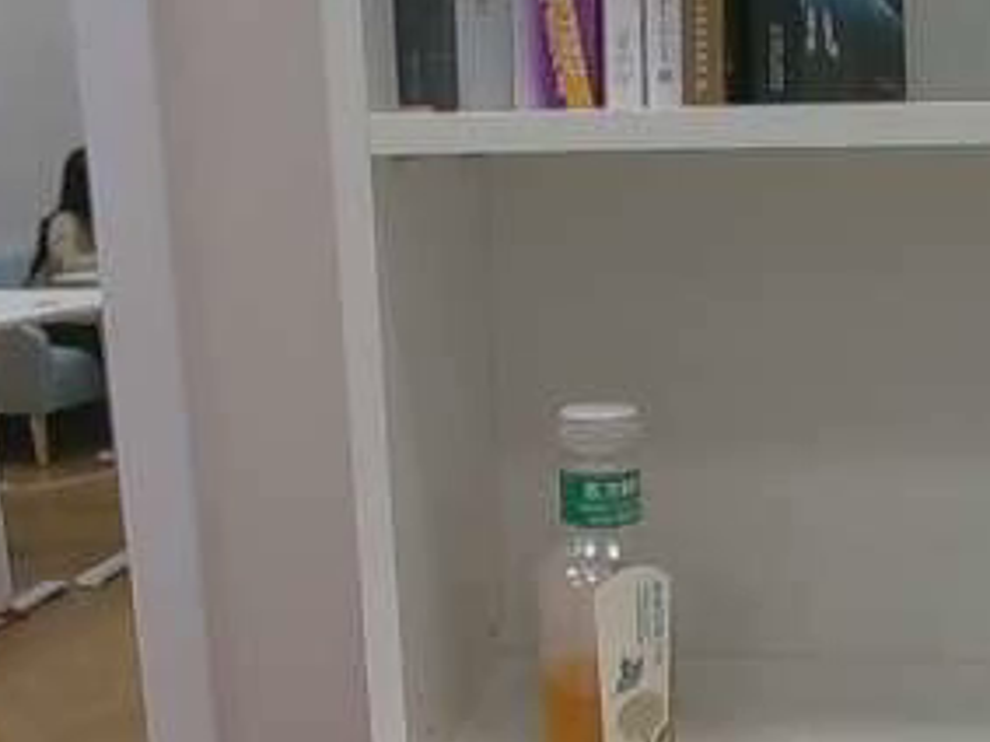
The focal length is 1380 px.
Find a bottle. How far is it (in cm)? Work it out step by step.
Position in the image: (603, 600)
Endpoints: (539, 608), (668, 605)
Apparent size = √((668 − 539)² + (608 − 605)²) = 129 px
True size ≈ 6.7 cm
Depth = focal length × true size / apparent size = 1380 × 6.7 / 129 = 71.7 cm
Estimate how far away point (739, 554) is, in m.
0.900
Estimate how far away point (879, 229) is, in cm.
84.2
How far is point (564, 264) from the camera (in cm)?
86.8
